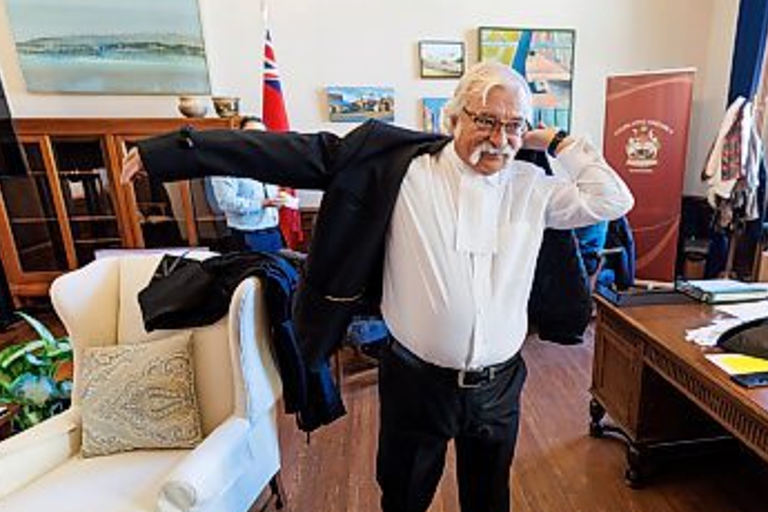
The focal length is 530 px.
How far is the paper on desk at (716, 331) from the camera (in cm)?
173.6
